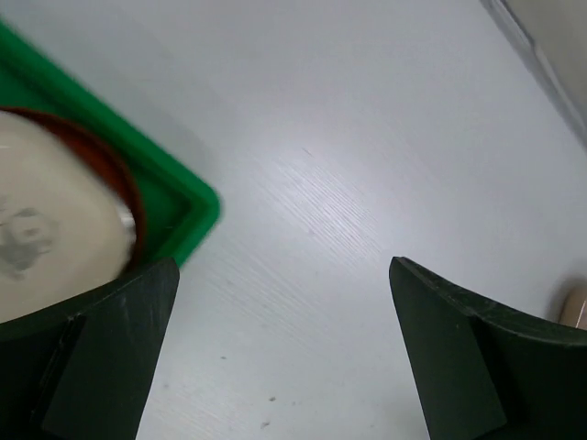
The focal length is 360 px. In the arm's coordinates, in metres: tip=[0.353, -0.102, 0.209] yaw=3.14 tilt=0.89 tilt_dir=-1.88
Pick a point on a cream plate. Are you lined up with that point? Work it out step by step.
Cream plate: at (55, 230)
Spot straight below the gripper: (217, 231)
Error right in the image ≈ -0.123 m
Error up in the image ≈ 0.007 m
Image right, in the arm's axes = (cos(yaw), sin(yaw)) = (cos(3.14), sin(3.14)) = (-1.000, 0.002)
Image up, in the arm's axes = (-sin(yaw), cos(yaw)) = (-0.002, -1.000)
Move = error right * image right + error up * image up = -0.123 * (-1.000, 0.002) + 0.007 * (-0.002, -1.000) = (0.123, -0.007) m
Target = tip + move = (0.353, -0.102) + (0.123, -0.007) = (0.476, -0.109) m
Distance to move = sqrt(0.123^2 + (-0.007)^2) = 0.123 m
Lined up (within 0.02 m)? 0.123 >= 0.02, so no
